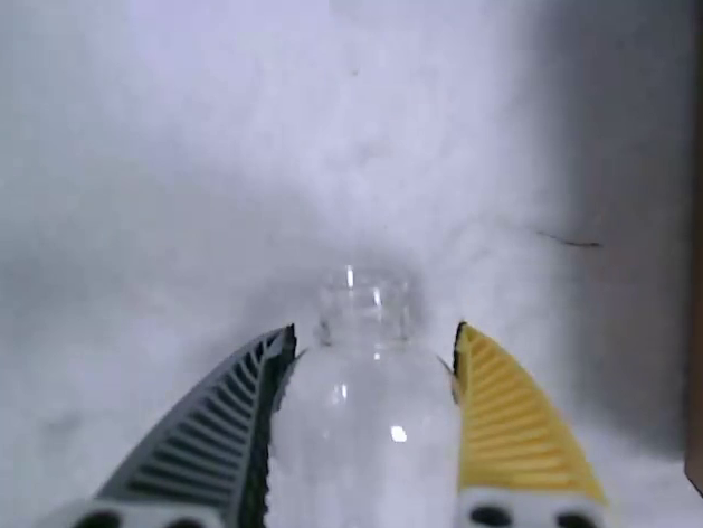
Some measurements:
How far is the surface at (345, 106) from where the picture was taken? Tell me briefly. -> In this image, the depth of the surface at (345, 106) is roughly 12.1 cm.
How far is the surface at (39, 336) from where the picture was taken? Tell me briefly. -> In this image, the depth of the surface at (39, 336) is roughly 13.8 cm.
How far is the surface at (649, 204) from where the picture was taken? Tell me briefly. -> In this image, the depth of the surface at (649, 204) is roughly 12.7 cm.
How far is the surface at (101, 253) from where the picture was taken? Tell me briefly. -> In this image, the depth of the surface at (101, 253) is roughly 13.2 cm.
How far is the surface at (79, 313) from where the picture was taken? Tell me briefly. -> In this image, the depth of the surface at (79, 313) is roughly 13.6 cm.
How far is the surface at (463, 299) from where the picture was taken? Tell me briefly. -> In this image, the depth of the surface at (463, 299) is roughly 13.4 cm.
